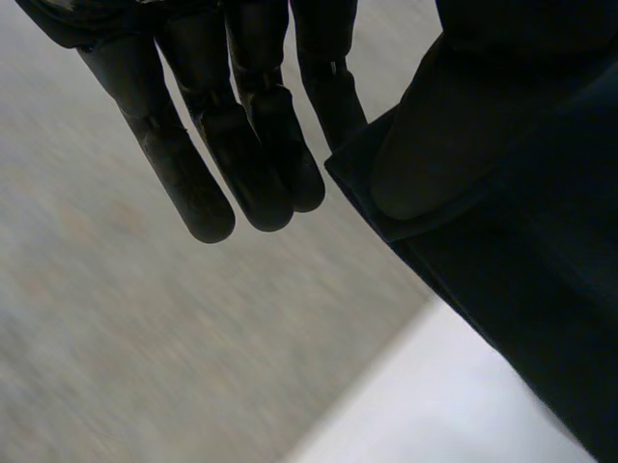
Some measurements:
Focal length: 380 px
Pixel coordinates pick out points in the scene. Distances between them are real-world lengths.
<question>Compute the norm of the vector from the point at (258, 254) to the point at (179, 224).</question>
<answer>11.9cm</answer>
<question>Tell me if the point at (523, 402) is farther away than the point at (258, 254).</question>
<answer>no</answer>
<question>I'm trying to tell which is farther from the camera, the point at (487, 358) or the point at (199, 380).</question>
<answer>the point at (199, 380)</answer>
<question>What's the range from the camera to the point at (483, 443)?</question>
<answer>30.4cm</answer>
<question>How much distance separates the camera from the point at (179, 224)?</question>
<answer>53.2cm</answer>
<question>Are the camera and the point at (405, 284) less than 40cm apart?</question>
<answer>no</answer>
<question>Could you work out the distance between the point at (487, 358) and the point at (523, 402)?</question>
<answer>8.0cm</answer>
